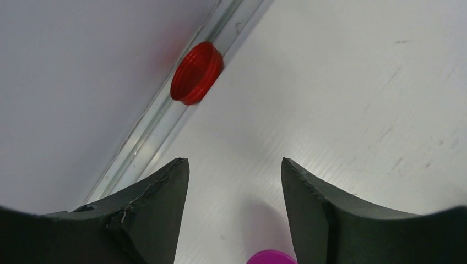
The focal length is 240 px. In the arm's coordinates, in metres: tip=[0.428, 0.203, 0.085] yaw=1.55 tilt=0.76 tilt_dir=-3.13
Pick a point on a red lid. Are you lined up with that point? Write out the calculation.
Red lid: at (200, 68)
Going straight down, the gripper lands at: (237, 145)
Gap right in the image ~ -0.036 m
Gap up in the image ~ 0.070 m
Image right, in the arm's axes = (cos(yaw), sin(yaw)) = (cos(1.55), sin(1.55)) = (0.021, 1.000)
Image up, in the arm's axes = (-sin(yaw), cos(yaw)) = (-1.000, 0.021)
Move = gap right * image right + gap up * image up = -0.036 * (0.021, 1.000) + 0.070 * (-1.000, 0.021) = (-0.071, -0.035) m
Goal = tip + move = (0.428, 0.203) + (-0.071, -0.035) = (0.357, 0.168) m
Length of the move = sqrt((-0.071)**2 + (-0.035)**2) = 0.079 m
Lined up (within 0.02 m)? 0.079 >= 0.02, so no
